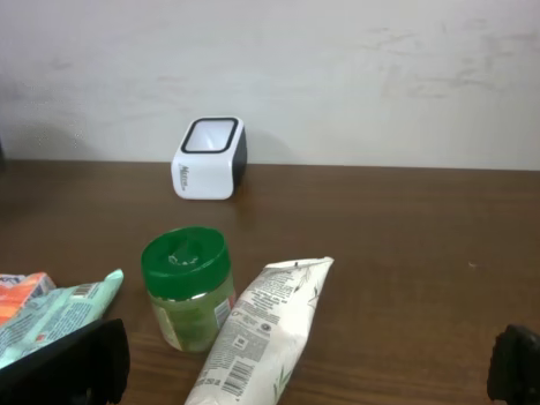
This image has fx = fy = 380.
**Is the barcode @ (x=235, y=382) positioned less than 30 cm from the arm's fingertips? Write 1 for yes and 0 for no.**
1

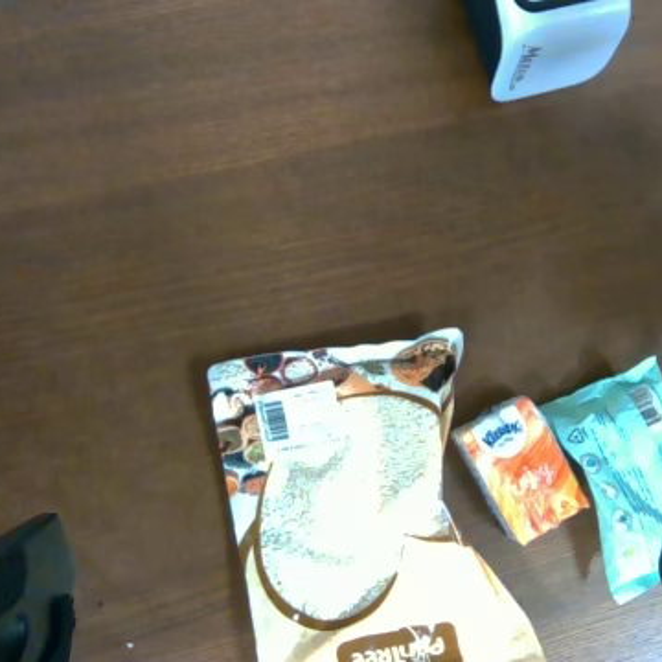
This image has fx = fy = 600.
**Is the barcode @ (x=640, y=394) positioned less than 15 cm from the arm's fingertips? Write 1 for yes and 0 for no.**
0

